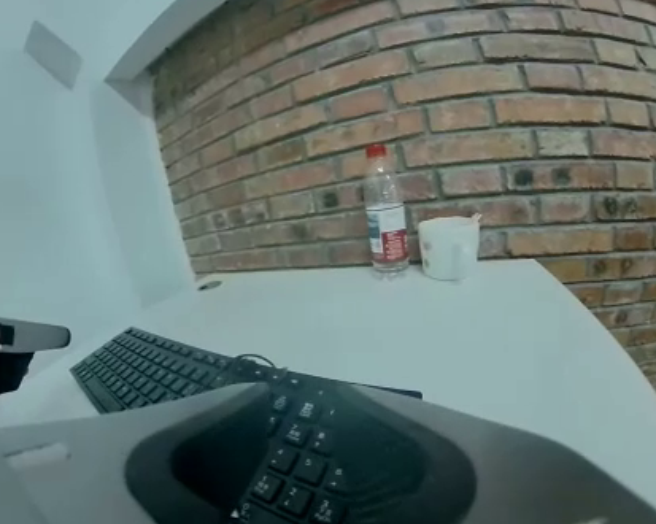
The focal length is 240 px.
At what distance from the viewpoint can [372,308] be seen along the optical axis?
335 millimetres

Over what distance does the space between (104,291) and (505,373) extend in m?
0.85

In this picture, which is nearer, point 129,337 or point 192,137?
point 129,337

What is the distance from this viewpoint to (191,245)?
2.194 ft

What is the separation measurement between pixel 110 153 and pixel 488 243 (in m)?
0.92

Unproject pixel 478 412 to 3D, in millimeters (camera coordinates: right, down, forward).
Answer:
(118, 112, 151)

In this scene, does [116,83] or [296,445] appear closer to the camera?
[296,445]

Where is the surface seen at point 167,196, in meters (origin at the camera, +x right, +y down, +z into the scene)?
(-0.489, -0.209, 0.636)

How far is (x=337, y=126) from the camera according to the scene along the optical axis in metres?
0.43

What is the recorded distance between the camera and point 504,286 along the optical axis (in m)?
0.32

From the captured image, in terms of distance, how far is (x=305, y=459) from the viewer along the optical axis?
0.12 metres

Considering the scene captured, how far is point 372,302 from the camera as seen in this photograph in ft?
1.15

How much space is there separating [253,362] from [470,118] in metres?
0.49

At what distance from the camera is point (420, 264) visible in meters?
0.46

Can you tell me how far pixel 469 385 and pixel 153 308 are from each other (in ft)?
1.98

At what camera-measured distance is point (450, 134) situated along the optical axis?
0.38m

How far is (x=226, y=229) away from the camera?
1.976 ft

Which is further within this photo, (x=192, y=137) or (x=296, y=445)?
(x=192, y=137)

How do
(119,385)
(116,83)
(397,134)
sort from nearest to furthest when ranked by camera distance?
(119,385), (397,134), (116,83)

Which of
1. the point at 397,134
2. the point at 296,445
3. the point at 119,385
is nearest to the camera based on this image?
the point at 296,445

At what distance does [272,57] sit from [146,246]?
1.929ft

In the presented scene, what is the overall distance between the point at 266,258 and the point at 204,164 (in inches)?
11.99

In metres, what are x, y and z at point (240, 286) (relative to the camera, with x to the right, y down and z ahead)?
(-0.196, 0.055, 0.515)
